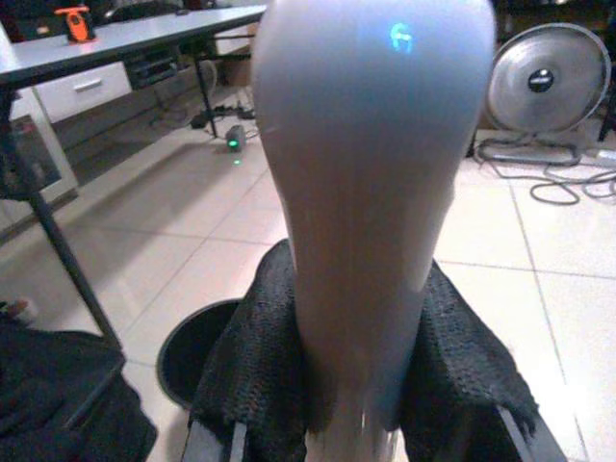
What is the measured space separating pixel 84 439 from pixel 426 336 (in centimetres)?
73.5

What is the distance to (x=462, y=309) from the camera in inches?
2.59

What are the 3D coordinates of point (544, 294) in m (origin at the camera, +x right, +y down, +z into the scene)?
(0.603, 0.157, 1.008)

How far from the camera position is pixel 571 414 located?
755mm

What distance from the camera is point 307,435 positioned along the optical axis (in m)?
0.073

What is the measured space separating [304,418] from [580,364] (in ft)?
3.279

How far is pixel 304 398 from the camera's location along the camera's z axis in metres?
0.067

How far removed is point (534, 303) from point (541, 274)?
12.2 cm

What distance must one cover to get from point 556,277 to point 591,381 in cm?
31.7

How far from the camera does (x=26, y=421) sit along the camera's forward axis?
589 millimetres

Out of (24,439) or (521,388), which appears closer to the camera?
(521,388)

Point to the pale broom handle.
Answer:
(370,192)

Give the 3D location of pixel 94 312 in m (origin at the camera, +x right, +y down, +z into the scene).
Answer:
(-0.504, 0.187, 0.924)

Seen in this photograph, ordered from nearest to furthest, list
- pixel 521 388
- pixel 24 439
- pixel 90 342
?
pixel 521 388 < pixel 24 439 < pixel 90 342

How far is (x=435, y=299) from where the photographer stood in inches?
2.59

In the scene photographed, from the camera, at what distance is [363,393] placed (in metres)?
0.062

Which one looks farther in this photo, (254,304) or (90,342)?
(90,342)

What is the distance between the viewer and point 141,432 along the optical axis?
0.769 m
